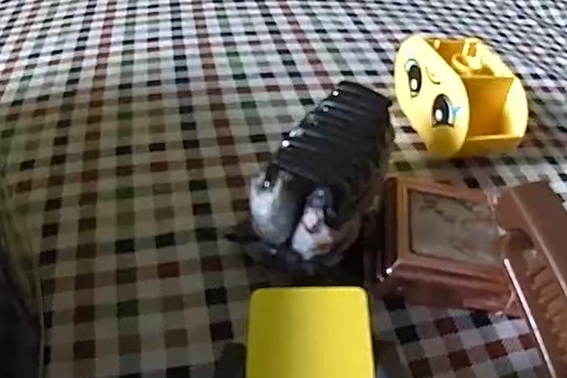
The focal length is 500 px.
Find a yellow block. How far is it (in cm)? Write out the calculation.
Location: (311, 371)
Opposite edges: (247, 359), (373, 359)
Size in the image = 373 − 247 = 126 px
Real size ≈ 2.8 cm
Depth = focal length × real size ÷ size in the image = 500 × 2.8 ÷ 126 = 11.1 cm
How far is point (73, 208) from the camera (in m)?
0.165
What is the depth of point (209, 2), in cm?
29.0
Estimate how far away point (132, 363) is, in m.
0.130
